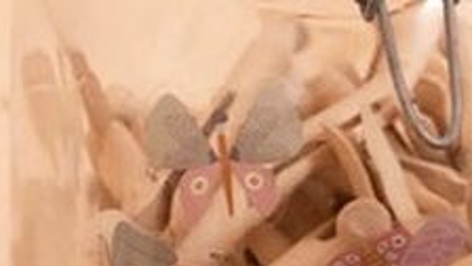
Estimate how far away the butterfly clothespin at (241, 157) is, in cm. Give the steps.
Edge pixels: (149, 159), (298, 105)
True span ≈ 4.2 cm
Span in pixels = √((298 − 149)² + (159 − 105)²) = 158 px
Focal length ≈ 3950 px
Depth = focal length × true span / span in pixels = 3950 × 4.2 / 158 = 105.0 cm
